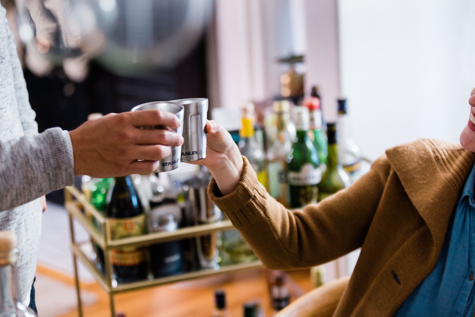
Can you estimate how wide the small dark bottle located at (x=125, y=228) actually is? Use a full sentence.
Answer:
The estimated width of the small dark bottle located at (x=125, y=228) is 0.09 metres.
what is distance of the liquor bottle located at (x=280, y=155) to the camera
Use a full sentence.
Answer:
The liquor bottle located at (x=280, y=155) has a depth from the camera of 1.98 metres.
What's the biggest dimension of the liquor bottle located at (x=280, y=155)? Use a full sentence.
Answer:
In the real world, the longest dimension of the liquor bottle located at (x=280, y=155) is about 0.30 metres.
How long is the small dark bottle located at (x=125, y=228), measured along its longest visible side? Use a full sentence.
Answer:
Along its longest axis, the small dark bottle located at (x=125, y=228) measures 0.28 metres.
